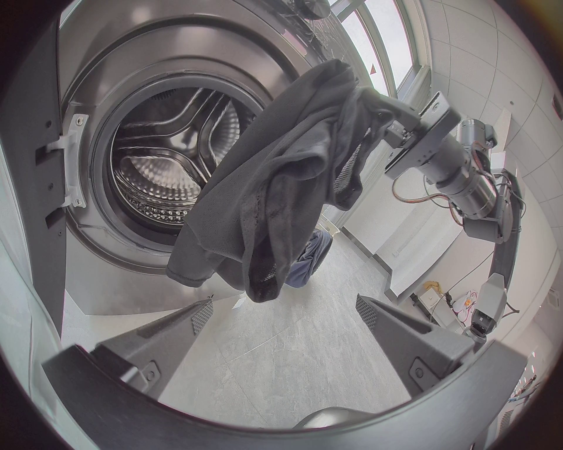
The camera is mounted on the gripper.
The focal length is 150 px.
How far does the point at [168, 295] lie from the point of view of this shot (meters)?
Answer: Around 0.340 m.
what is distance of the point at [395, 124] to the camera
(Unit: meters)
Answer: 0.105 m.
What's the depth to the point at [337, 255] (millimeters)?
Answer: Estimated at 1545 mm.
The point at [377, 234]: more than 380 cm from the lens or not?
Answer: no
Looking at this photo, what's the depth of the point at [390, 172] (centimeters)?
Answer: 14.3 cm or so.
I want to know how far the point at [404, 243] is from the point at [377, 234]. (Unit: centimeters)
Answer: Around 45.9 cm.
